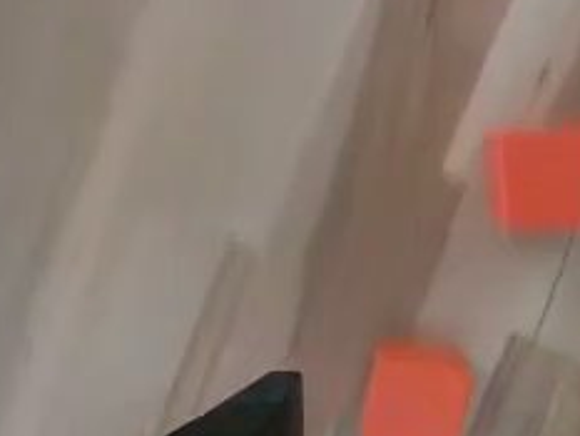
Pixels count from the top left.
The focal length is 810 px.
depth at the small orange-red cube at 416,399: 0.244 metres.
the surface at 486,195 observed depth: 0.265 metres.
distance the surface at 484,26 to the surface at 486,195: 0.055 metres.
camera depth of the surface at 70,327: 0.285 metres.
